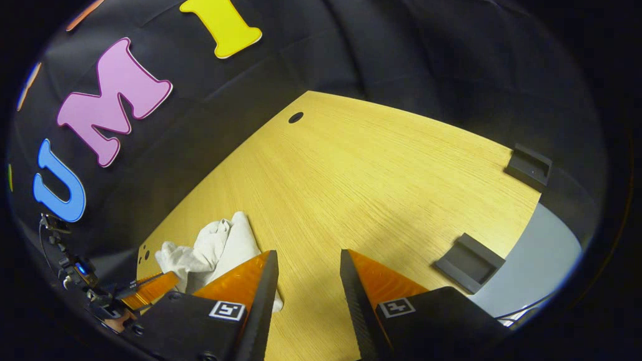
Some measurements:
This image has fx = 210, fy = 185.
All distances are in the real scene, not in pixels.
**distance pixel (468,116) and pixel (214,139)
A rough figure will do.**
Around 90 centimeters.

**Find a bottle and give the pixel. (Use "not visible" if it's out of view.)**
not visible

